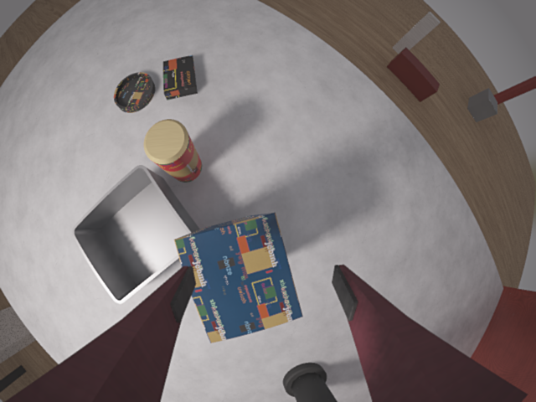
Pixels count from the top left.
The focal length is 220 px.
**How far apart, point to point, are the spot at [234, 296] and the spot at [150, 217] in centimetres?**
24.7 cm.

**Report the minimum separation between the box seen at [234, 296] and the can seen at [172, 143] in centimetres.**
7.7 cm.

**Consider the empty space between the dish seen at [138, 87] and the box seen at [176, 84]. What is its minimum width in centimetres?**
2.2 cm.

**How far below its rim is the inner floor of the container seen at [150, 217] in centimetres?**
8.0 cm.

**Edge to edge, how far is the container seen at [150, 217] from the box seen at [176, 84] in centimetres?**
14.3 cm.

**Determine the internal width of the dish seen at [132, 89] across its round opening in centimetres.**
7.4 cm.

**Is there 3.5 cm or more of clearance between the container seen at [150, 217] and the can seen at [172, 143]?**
Nope.

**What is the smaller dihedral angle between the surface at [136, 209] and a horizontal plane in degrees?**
0°.

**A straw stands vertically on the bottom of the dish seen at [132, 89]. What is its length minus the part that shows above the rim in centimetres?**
1.3 cm.

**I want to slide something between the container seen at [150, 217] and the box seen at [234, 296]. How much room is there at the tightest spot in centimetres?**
0.6 cm.

